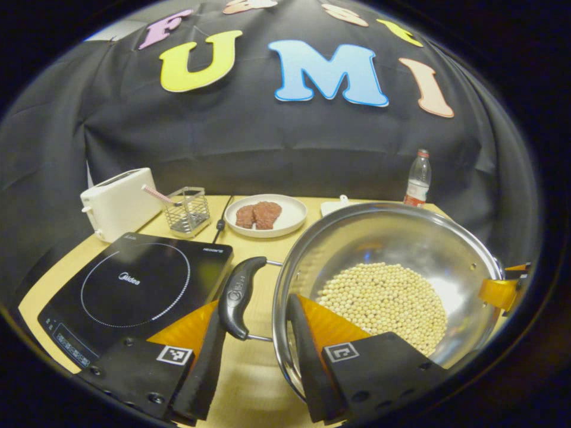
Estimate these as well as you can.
Prompt: Can you tell how far point (121, 104) is from the camera? Answer in a sentence.
Response: As far as I can tell, point (121, 104) is 43.2 cm from the camera.

Prompt: Can you tell how far point (180, 225) is from the camera? Answer in a sentence.
Response: As far as I can tell, point (180, 225) is 41.0 cm from the camera.

Prompt: Can you tell how far point (219, 282) is from the camera? Answer in a sentence.
Response: As far as I can tell, point (219, 282) is 23.7 cm from the camera.

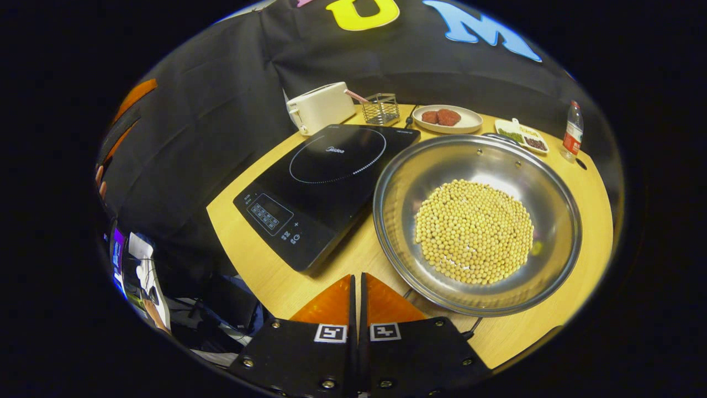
Prompt: Can you tell how far point (493, 242) is from the camera? Answer in a sentence.
Response: As far as I can tell, point (493, 242) is 16.8 cm from the camera.

Prompt: Can you tell how far point (219, 275) is from the camera? Answer in a sentence.
Response: As far as I can tell, point (219, 275) is 65.6 cm from the camera.

Prompt: Can you tell how far point (243, 186) is from the camera? Answer in a sentence.
Response: As far as I can tell, point (243, 186) is 43.0 cm from the camera.

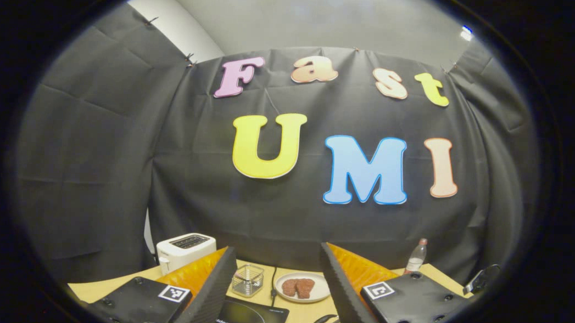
Prompt: Can you tell how far point (176, 180) is from the camera? Answer in a sentence.
Response: As far as I can tell, point (176, 180) is 79.6 cm from the camera.

Prompt: Can you tell how far point (209, 168) is from the camera? Answer in a sentence.
Response: As far as I can tell, point (209, 168) is 78.6 cm from the camera.

Prompt: Can you tell how far point (175, 59) is from the camera? Answer in a sentence.
Response: As far as I can tell, point (175, 59) is 89.6 cm from the camera.

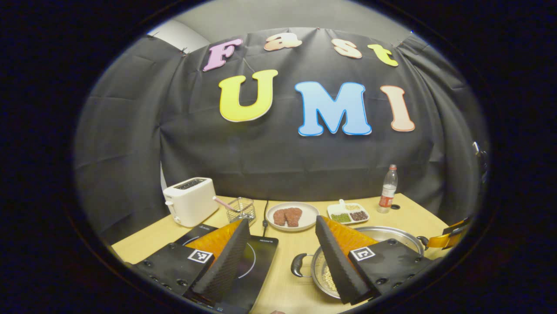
Prompt: Can you tell how far point (246, 115) is from the camera? Answer in a sentence.
Response: As far as I can tell, point (246, 115) is 65.9 cm from the camera.

Prompt: Can you tell how far point (266, 173) is from the camera? Answer in a sentence.
Response: As far as I can tell, point (266, 173) is 68.0 cm from the camera.

Prompt: Can you tell how far point (359, 137) is from the camera? Answer in a sentence.
Response: As far as I can tell, point (359, 137) is 56.9 cm from the camera.

